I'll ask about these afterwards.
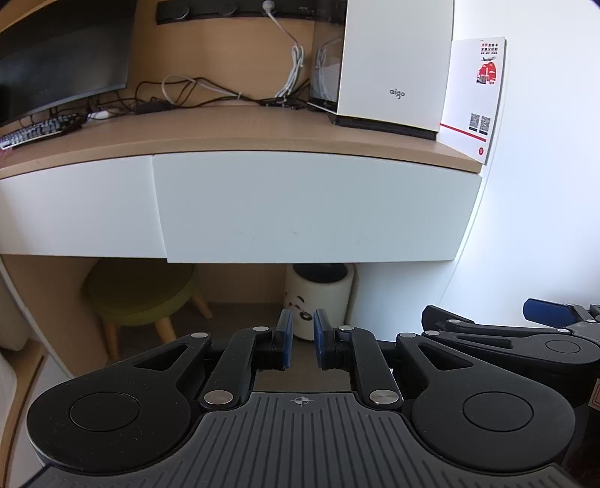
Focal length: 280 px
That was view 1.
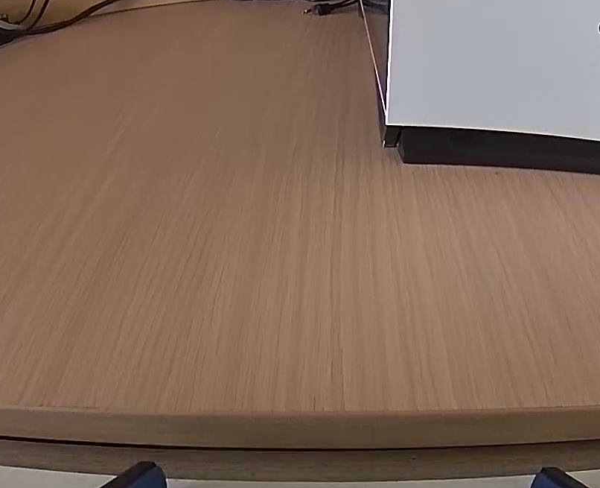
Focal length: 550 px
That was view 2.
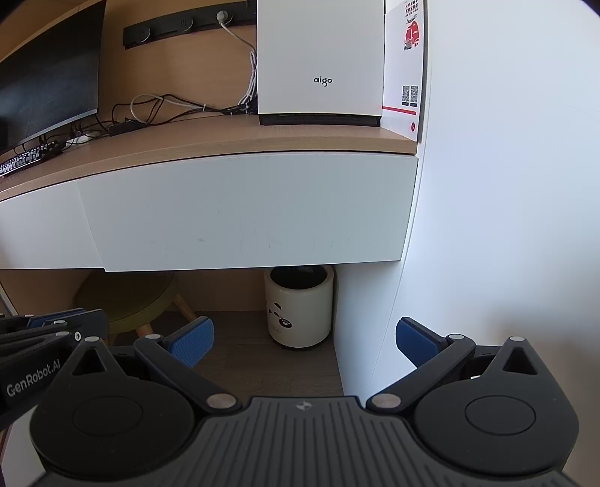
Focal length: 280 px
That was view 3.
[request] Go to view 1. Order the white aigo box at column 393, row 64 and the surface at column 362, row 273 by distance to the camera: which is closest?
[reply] the white aigo box at column 393, row 64
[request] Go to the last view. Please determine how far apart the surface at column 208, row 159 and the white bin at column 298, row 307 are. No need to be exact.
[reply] 26 in
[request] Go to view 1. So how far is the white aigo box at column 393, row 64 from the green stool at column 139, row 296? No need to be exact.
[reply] 34 in
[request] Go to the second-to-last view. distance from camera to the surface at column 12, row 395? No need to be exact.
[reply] 6 in
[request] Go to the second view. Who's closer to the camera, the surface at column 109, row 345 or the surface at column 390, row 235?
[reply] the surface at column 109, row 345
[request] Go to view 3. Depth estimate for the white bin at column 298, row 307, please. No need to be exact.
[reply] 36 in
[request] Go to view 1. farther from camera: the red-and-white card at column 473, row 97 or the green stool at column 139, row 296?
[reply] the green stool
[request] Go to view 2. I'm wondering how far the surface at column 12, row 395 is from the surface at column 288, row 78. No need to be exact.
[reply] 11 in
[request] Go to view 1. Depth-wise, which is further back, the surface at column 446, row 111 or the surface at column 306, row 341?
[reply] the surface at column 306, row 341
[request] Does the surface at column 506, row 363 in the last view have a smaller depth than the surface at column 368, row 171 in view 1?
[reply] yep
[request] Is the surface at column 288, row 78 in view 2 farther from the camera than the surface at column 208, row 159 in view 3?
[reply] yep
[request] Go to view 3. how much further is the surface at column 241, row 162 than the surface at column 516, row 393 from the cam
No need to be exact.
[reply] 11 in
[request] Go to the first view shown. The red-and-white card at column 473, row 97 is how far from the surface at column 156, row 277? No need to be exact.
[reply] 37 in
